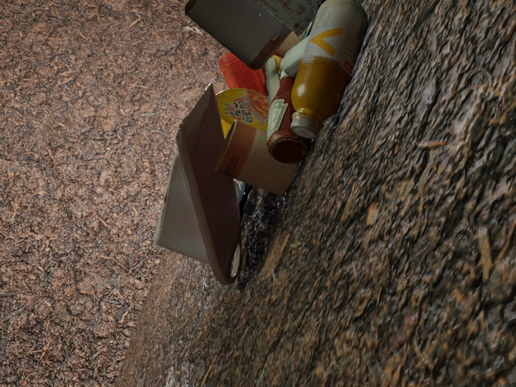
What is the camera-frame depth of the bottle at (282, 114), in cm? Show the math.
Edge pixels: (269, 60), (295, 163)
Physical span parallel to the image plane ≈ 15.8 cm
Span in the image = √((295 − 269)² + (163 − 60)²) = 106 px
Focal length ≈ 660 px
Distance = focal length × physical span ÷ span in the image = 660 × 15.8 ÷ 106 = 98.4 cm
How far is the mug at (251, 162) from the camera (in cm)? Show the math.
Edge pixels: (224, 145), (295, 173)
Physical span parallel to the image plane ≈ 11.5 cm
Span in the image = √((295 − 224)² + (173 − 145)²) = 76 px
Distance = focal length × physical span ÷ span in the image = 660 × 11.5 ÷ 76 = 99.9 cm
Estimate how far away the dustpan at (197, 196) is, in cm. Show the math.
Edge pixels: (209, 84), (196, 259)
Physical span parallel to the image plane ≈ 26.8 cm
Span in the image = √((209 − 196)² + (259 − 84)²) = 175 px
Distance = focal length × physical span ÷ span in the image = 660 × 26.8 ÷ 175 = 101.1 cm
